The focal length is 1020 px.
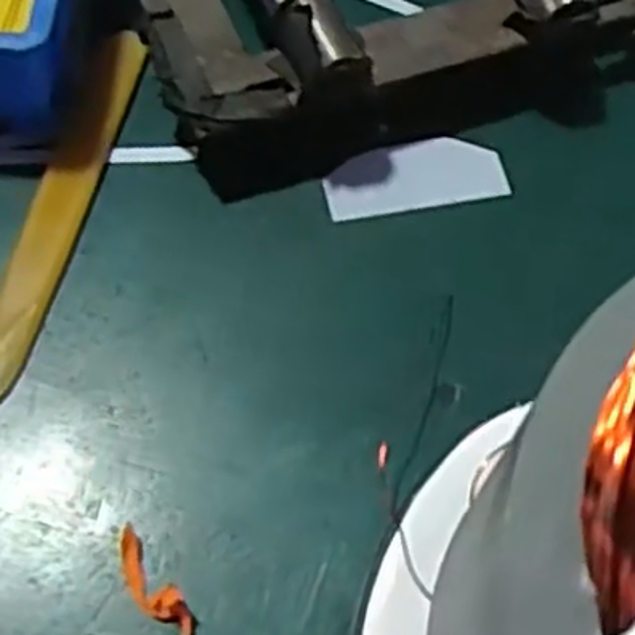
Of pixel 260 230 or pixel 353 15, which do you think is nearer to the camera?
pixel 260 230

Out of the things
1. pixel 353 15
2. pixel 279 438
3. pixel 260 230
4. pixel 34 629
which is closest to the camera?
pixel 34 629

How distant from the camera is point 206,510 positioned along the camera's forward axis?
1.104 ft

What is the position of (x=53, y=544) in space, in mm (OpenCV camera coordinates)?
(-84, 72, 327)

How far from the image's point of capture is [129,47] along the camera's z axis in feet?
1.348

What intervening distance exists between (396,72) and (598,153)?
0.297 feet

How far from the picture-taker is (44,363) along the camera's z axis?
1.160 ft

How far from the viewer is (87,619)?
1.041 feet

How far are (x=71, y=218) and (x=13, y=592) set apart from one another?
13.7 centimetres

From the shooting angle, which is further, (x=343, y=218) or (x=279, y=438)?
(x=343, y=218)

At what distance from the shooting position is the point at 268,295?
1.222 ft

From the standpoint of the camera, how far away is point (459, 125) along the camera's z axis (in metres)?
0.407

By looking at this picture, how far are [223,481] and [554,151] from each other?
18.7cm

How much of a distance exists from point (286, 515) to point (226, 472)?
0.025m

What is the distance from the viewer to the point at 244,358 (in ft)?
1.189

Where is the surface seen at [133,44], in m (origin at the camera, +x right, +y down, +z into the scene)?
(-0.074, -0.110, 0.412)

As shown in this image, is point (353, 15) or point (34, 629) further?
point (353, 15)

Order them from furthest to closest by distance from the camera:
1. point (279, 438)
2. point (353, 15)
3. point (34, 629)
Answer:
point (353, 15) → point (279, 438) → point (34, 629)

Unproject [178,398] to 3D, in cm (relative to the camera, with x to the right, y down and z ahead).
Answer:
(-4.8, 2.8, 35.5)

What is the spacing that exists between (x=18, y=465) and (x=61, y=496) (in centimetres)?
1.7

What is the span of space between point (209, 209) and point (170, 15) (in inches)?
2.96

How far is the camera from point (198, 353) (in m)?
0.363

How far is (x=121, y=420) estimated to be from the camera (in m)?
0.348
